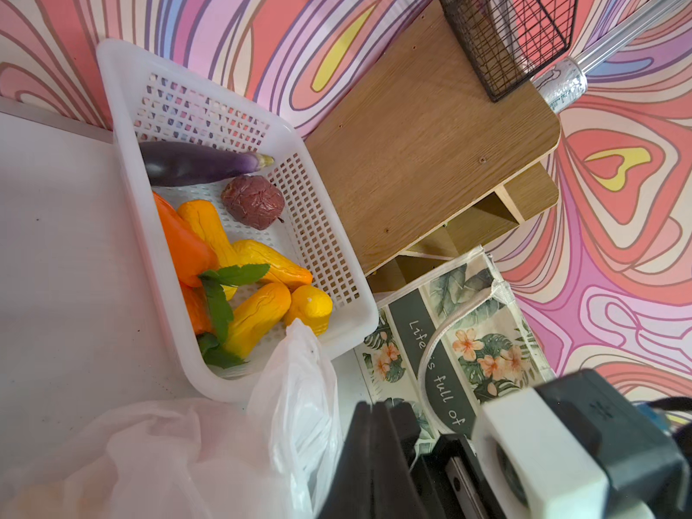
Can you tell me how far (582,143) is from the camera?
61.2cm

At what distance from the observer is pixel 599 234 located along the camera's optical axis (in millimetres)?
583

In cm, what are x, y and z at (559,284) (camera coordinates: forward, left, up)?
(62.4, -49.0, -5.3)

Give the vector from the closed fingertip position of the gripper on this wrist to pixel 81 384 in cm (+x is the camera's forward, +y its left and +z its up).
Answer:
(15.8, 21.7, -4.3)

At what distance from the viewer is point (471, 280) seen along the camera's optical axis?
0.411 metres

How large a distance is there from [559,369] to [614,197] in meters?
0.370

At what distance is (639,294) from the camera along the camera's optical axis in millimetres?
539

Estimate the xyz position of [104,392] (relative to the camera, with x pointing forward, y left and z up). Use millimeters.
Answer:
(259, 198, -103)

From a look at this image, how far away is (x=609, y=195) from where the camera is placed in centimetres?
57.6

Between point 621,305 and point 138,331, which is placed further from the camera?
point 621,305

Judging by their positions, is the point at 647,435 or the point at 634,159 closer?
the point at 647,435

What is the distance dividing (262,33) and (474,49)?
0.268 metres

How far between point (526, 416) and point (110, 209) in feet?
1.325

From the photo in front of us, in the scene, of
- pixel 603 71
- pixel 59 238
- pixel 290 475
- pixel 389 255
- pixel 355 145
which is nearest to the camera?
pixel 290 475

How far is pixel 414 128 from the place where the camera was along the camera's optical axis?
0.402m

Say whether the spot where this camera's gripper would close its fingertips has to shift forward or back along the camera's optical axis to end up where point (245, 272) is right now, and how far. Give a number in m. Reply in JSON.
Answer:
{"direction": "forward", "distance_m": 0.200}

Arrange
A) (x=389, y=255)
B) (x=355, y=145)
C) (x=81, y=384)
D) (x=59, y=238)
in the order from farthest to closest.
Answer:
(x=355, y=145)
(x=389, y=255)
(x=59, y=238)
(x=81, y=384)

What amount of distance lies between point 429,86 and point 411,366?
1.258 feet

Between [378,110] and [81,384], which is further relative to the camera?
[378,110]

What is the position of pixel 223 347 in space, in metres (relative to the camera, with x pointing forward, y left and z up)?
(0.299, 0.119, -0.081)

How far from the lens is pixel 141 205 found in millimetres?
244

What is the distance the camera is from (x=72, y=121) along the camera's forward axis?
0.365 meters

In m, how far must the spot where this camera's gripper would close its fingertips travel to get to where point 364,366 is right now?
0.425

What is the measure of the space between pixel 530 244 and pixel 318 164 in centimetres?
53.0

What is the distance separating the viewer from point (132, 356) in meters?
0.284

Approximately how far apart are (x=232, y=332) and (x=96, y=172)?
22.6 centimetres

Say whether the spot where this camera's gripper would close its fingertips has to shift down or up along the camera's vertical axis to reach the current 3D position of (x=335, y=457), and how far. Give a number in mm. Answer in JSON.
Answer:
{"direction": "down", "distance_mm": 45}
